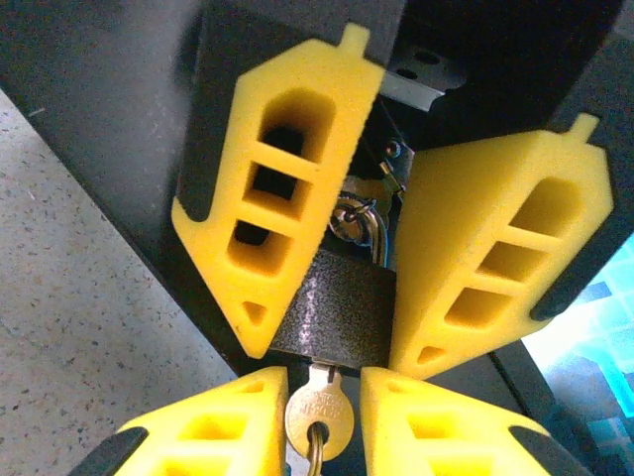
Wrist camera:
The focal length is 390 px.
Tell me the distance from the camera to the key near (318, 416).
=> 0.088 m.
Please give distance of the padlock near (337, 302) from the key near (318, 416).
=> 0.026 m.
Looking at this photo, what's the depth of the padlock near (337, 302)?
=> 0.088 m.
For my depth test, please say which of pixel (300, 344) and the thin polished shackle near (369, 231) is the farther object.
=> The thin polished shackle near (369, 231).
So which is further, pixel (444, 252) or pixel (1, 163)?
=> Pixel (1, 163).
